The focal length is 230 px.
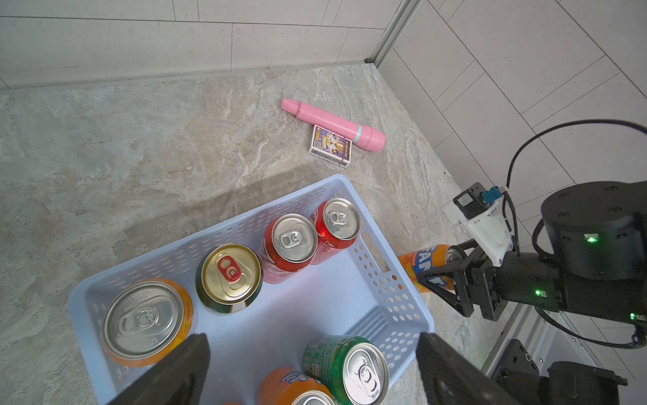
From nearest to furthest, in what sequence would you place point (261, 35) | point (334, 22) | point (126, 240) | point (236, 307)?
point (236, 307) < point (126, 240) < point (261, 35) < point (334, 22)

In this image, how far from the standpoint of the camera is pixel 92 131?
0.317m

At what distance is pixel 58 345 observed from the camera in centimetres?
23.2

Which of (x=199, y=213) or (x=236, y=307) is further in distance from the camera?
(x=199, y=213)

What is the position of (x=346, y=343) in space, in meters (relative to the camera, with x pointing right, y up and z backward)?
(0.034, -0.129, -0.238)

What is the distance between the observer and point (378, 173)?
0.497m

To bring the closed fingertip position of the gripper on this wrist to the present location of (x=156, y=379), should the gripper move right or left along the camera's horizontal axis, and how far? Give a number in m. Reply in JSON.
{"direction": "left", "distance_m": 0.046}

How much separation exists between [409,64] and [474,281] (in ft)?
1.924

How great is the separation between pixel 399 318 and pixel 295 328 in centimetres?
16.3

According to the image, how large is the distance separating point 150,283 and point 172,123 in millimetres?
277

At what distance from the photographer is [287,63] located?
53.2 cm

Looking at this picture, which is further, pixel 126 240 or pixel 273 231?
pixel 126 240

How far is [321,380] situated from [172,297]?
0.565ft

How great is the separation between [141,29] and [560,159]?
80.6cm

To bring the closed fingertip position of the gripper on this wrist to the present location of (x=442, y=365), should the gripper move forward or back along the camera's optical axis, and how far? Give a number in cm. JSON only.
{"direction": "back", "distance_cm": 1.9}

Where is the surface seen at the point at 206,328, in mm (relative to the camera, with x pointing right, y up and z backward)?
(-133, -134, -279)

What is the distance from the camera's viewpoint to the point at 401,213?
0.479 m

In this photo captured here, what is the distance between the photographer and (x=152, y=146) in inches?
13.38

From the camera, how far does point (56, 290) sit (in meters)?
0.246

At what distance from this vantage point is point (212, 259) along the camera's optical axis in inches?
8.32

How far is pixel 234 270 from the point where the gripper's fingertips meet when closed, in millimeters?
140

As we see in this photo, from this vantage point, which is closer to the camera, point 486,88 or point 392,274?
point 392,274

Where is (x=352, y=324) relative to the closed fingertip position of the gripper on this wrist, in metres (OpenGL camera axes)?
(0.060, -0.113, -0.258)

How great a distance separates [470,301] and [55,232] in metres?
0.510

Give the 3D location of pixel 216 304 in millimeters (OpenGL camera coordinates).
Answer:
(-87, -76, -202)

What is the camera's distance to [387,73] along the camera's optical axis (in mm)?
683

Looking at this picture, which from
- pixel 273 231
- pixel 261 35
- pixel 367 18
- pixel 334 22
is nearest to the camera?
pixel 273 231
